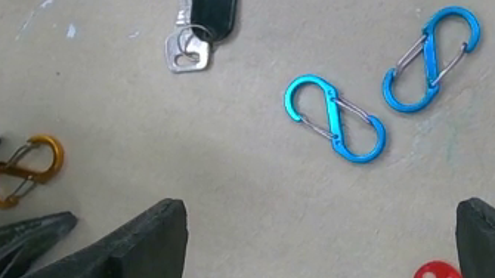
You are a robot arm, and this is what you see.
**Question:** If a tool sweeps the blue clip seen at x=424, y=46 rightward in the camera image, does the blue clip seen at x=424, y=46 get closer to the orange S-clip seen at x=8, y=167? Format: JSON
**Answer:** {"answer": "no"}

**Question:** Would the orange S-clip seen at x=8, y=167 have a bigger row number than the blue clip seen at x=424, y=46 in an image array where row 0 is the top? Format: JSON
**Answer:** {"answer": "yes"}

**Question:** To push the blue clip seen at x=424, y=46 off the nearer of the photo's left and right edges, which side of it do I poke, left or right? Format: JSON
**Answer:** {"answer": "left"}

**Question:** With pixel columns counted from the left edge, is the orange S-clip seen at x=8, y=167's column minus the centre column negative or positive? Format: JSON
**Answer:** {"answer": "negative"}

